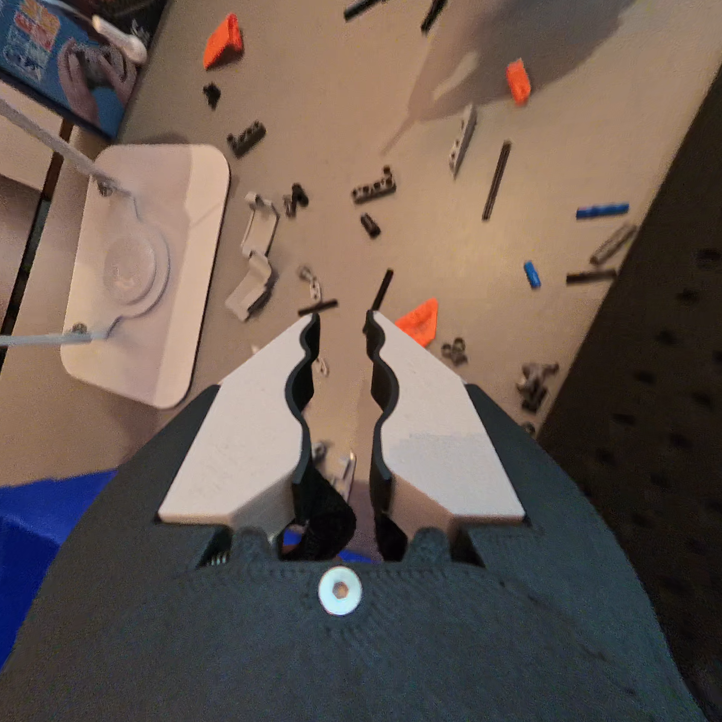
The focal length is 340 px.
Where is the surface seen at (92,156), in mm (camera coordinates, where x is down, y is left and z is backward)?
(-206, 270, -325)

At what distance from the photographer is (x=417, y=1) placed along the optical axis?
0.757 ft

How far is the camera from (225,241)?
0.906ft

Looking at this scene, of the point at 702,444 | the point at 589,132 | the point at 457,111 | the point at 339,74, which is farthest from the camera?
the point at 339,74

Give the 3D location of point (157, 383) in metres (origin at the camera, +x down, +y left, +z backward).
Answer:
(0.019, 0.178, -0.292)

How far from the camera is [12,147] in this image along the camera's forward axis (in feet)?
1.188

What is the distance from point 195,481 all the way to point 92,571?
20 millimetres

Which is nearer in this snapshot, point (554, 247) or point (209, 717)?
point (209, 717)

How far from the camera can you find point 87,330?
12.19 inches

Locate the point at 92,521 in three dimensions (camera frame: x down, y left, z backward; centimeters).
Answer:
(2.9, 4.9, -6.0)

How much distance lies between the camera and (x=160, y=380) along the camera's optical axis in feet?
0.954

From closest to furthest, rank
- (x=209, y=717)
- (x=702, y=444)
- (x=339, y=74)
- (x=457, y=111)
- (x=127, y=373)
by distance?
1. (x=209, y=717)
2. (x=702, y=444)
3. (x=457, y=111)
4. (x=339, y=74)
5. (x=127, y=373)

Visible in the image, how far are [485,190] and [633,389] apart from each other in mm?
139

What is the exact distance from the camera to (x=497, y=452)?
7.7 cm

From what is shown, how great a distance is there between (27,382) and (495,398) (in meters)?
0.458

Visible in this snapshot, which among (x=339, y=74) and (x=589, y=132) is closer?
(x=589, y=132)

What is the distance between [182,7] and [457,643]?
465mm

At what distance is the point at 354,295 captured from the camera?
0.243m

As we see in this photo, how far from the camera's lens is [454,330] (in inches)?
8.80

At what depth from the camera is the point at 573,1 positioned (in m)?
0.204

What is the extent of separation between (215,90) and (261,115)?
51mm

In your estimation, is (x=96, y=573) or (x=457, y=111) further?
(x=457, y=111)

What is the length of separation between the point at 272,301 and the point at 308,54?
7.48 inches
